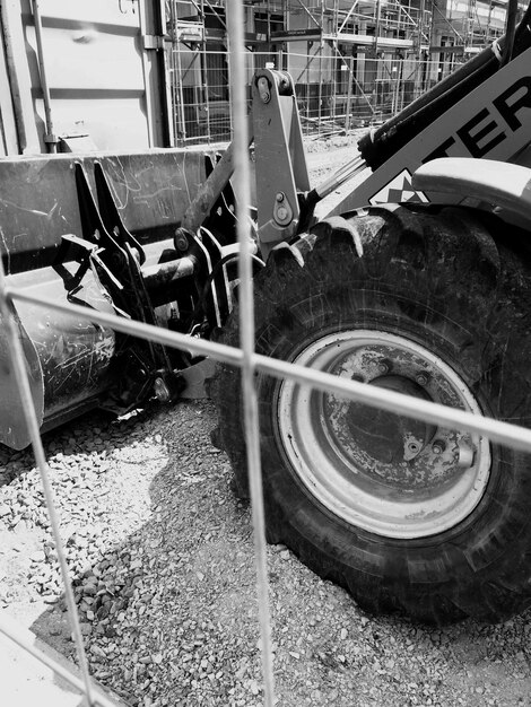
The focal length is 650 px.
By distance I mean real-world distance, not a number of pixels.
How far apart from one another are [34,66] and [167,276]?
1.54 m

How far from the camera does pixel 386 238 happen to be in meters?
1.95

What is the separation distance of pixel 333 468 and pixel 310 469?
0.09 metres

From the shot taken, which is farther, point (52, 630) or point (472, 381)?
point (52, 630)

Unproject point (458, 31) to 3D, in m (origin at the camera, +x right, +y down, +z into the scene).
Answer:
(6.69, -11.20, 22.47)

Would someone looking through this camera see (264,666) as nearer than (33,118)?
Yes

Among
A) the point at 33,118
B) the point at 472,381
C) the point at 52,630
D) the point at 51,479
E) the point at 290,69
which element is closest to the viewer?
the point at 472,381

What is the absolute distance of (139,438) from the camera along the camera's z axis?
3.12m

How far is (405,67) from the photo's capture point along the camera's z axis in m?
20.7

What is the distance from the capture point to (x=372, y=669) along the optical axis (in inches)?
77.4

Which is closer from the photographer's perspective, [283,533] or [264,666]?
[264,666]

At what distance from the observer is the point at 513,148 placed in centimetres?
227

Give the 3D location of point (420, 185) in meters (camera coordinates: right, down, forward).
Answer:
(0.47, -0.51, 1.98)

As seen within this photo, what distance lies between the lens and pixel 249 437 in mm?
906

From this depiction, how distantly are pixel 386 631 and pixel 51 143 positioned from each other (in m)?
3.21

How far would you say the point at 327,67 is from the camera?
17.8m

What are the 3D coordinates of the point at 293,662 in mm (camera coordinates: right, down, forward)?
(85, 951, 1990)

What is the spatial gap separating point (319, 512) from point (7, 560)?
4.04 ft

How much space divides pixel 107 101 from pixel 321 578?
3.36 meters

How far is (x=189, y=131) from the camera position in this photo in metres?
12.7

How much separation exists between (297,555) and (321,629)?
29cm

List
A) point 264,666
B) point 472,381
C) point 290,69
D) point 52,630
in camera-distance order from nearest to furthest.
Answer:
point 264,666 → point 472,381 → point 52,630 → point 290,69

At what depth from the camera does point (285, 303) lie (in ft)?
6.98
